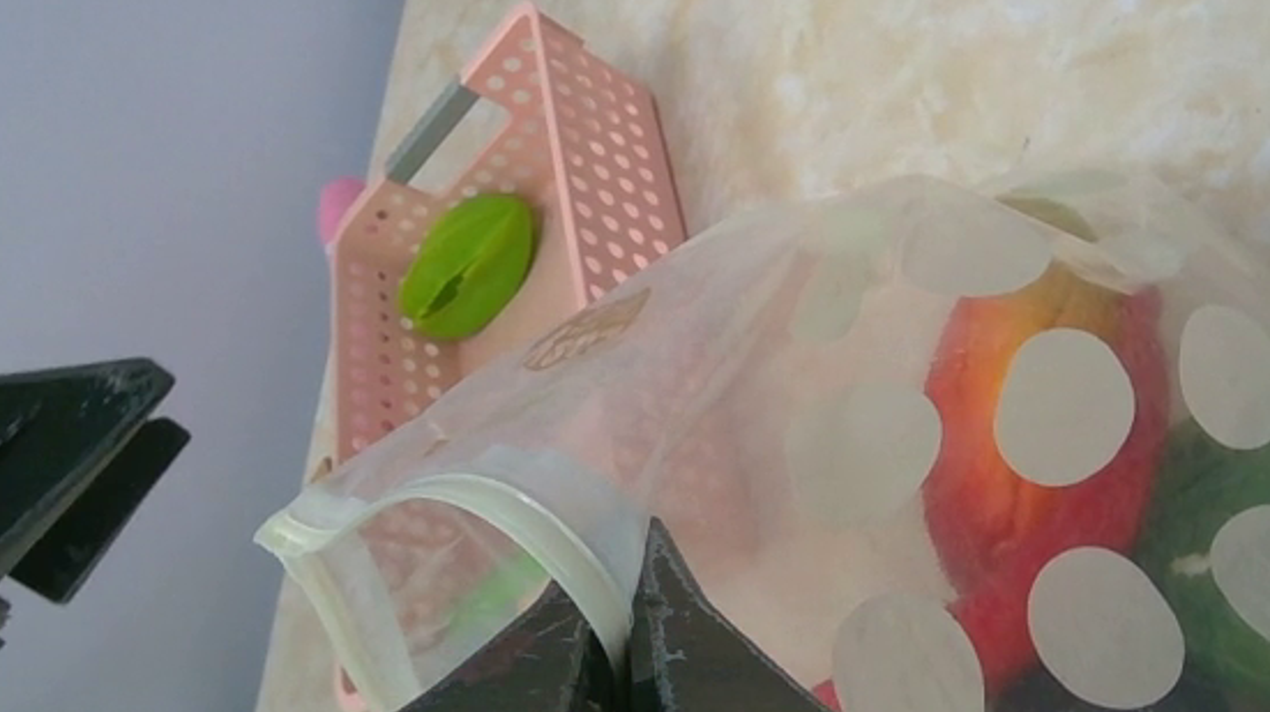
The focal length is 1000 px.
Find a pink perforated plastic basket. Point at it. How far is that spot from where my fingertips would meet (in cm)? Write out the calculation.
Where the fingertips would meet: pixel (626, 535), depth ≈ 14.9 cm
Pink perforated plastic basket: pixel (575, 155), depth ≈ 43.6 cm
Forward = object depth - fingertip depth = 43.6 - 14.9 = 28.7 cm
Right of the fingertips ≈ -3.0 cm
Down from the fingertips ≈ -12.7 cm
Total distance = sqrt(forward^2 + right^2 + down^2) = sqrt(28.7^2 + (-3.0)^2 + (-12.7)^2) = 31.5 cm
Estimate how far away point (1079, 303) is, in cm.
20.1
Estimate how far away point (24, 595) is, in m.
0.682
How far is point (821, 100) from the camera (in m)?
0.436
